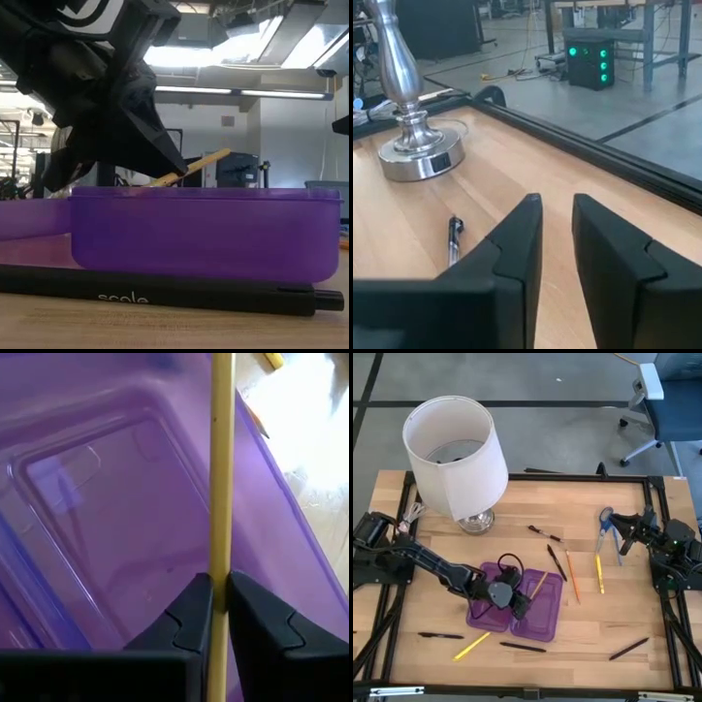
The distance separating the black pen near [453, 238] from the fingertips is 26.7 cm.
